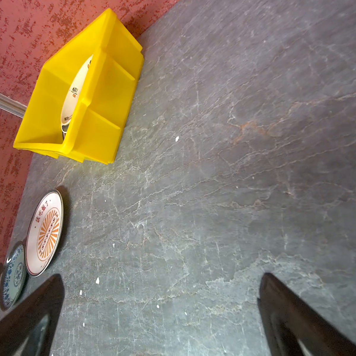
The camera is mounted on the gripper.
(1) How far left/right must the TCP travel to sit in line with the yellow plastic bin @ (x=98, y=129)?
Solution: 9.6cm left.
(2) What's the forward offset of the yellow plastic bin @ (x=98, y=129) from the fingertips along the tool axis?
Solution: Approx. 27.2cm.
